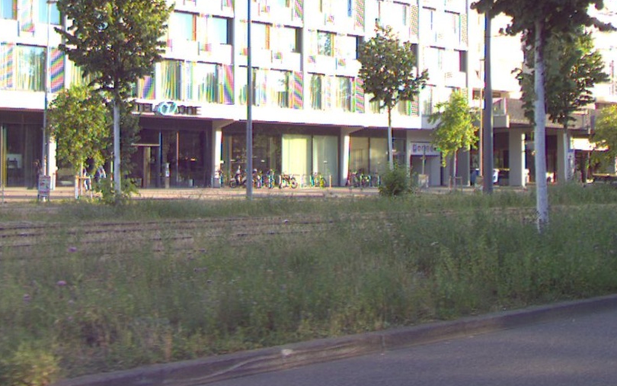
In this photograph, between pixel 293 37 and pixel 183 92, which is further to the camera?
pixel 293 37

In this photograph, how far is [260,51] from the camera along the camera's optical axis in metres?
48.1

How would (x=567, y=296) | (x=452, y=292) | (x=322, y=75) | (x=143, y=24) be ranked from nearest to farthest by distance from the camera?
(x=452, y=292) → (x=567, y=296) → (x=143, y=24) → (x=322, y=75)

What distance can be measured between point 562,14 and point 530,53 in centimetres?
58

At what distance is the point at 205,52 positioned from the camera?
45114 mm

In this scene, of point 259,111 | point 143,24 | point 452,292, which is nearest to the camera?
point 452,292

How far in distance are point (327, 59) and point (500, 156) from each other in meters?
30.9

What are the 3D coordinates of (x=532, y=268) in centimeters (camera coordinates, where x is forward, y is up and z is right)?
(831, -72, 220)

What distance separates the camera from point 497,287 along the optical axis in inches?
302

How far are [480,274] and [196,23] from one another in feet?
127

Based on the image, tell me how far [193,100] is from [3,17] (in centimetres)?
1245

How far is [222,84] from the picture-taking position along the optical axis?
4610 centimetres

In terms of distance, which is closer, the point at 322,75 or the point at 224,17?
the point at 224,17

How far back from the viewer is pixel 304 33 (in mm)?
50650

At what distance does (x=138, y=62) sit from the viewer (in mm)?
17634

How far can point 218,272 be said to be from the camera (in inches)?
286

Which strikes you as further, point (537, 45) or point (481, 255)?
point (537, 45)

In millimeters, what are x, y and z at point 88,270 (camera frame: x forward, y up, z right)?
(8015, -829, -2404)

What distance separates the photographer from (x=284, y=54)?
49.6 m

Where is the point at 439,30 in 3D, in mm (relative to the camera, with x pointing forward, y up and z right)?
(60179, 12049, 9714)

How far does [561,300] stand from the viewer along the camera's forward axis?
7.89 meters

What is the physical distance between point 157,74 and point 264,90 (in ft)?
27.3

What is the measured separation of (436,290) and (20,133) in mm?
72392
